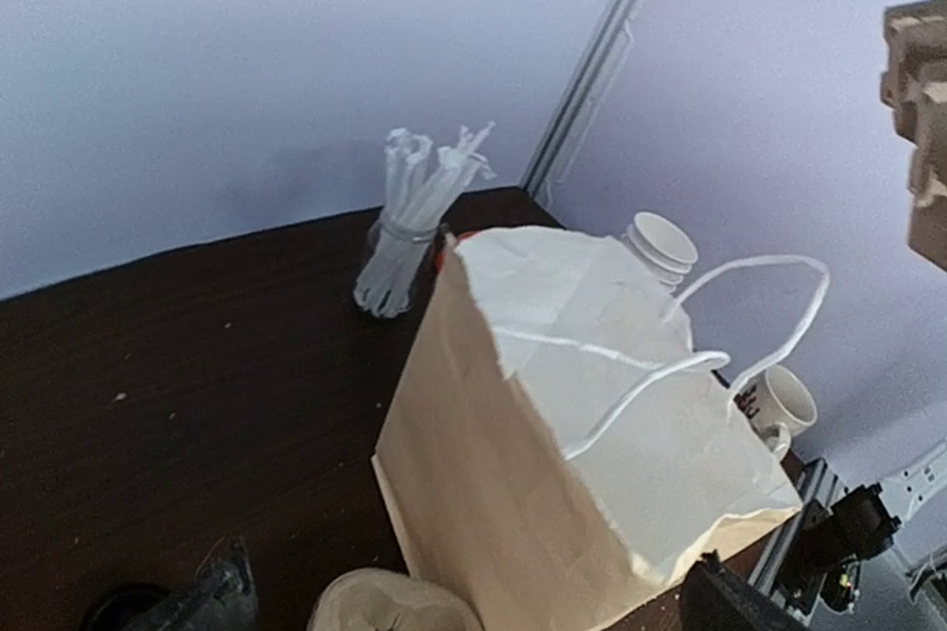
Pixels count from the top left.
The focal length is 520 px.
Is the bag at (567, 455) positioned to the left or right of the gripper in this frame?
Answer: Right, I think.
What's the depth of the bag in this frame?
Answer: About 20 cm from the camera.
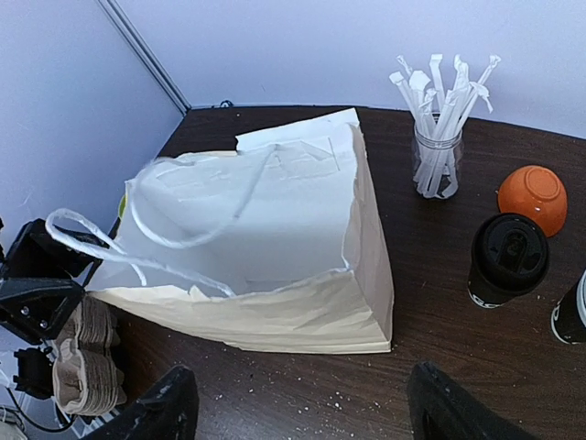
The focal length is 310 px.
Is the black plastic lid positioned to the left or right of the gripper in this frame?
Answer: Right, I think.
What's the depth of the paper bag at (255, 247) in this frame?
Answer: About 36 cm from the camera.
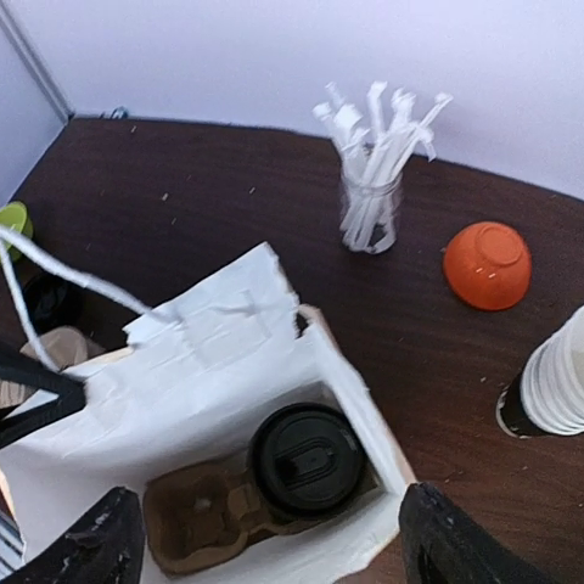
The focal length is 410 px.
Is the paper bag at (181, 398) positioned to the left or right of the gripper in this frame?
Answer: Left, I think.
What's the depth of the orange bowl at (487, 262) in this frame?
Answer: About 42 cm from the camera.
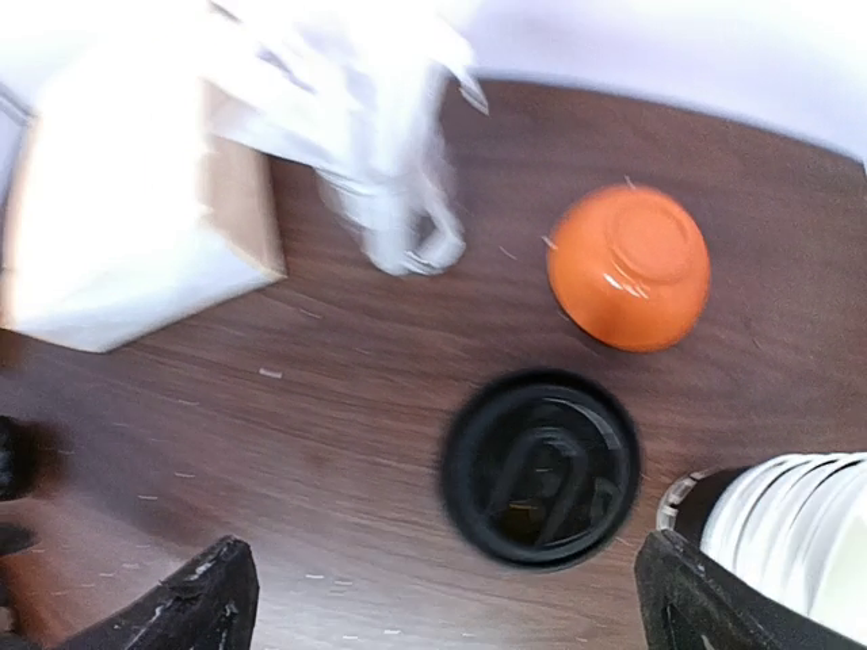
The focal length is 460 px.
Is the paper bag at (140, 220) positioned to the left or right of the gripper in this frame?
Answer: Left, I think.
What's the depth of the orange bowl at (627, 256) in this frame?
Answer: About 26 cm from the camera.
